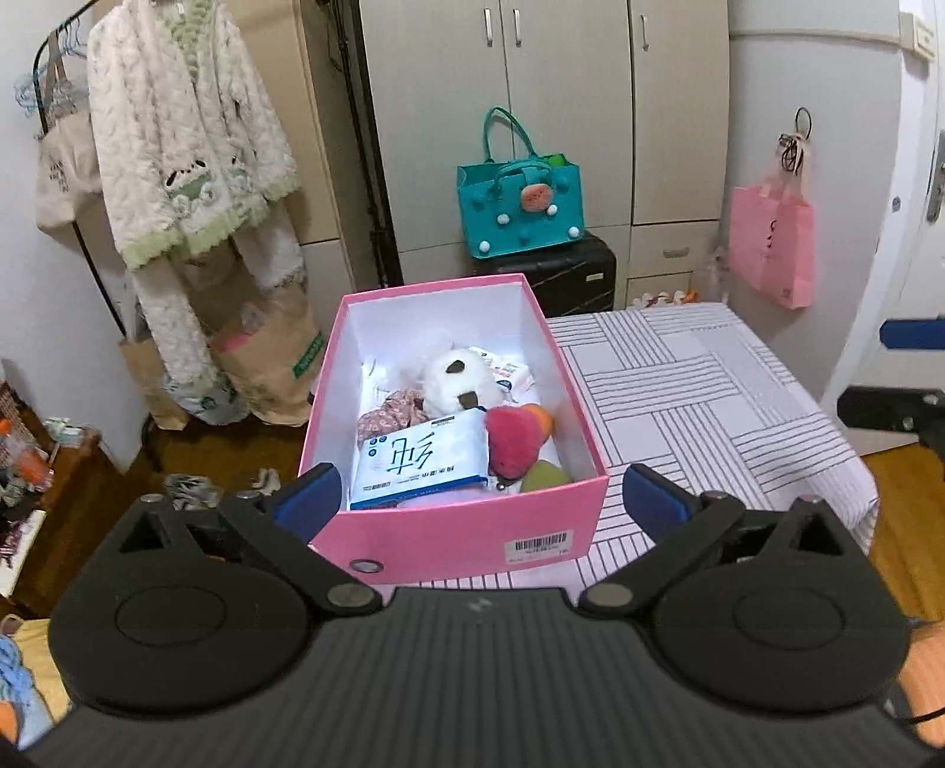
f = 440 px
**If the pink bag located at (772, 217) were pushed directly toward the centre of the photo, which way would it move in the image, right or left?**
left

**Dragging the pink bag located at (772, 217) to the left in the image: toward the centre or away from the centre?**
toward the centre

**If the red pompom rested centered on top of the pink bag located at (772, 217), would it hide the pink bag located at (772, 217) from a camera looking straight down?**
no

